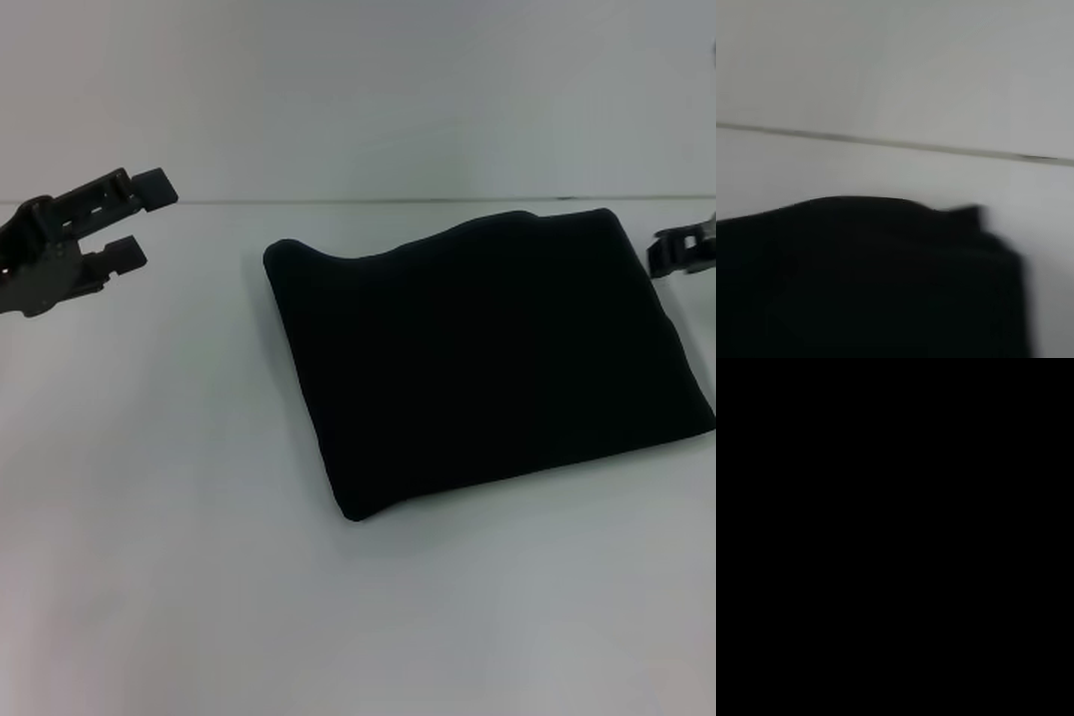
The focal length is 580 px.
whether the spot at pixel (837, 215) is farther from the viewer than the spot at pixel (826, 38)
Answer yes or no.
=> no
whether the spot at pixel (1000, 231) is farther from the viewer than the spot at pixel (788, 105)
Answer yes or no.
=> no
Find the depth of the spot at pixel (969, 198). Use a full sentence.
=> Measured from the camera, the spot at pixel (969, 198) is 30.0 centimetres away.
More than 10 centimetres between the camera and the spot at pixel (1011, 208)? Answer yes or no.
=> yes
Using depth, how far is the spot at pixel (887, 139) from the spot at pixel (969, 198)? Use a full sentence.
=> The spot at pixel (969, 198) lies at a distance from the spot at pixel (887, 139) of about 5.9 centimetres.
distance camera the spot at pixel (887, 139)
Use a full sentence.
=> The camera is separated from the spot at pixel (887, 139) by 32.7 centimetres.
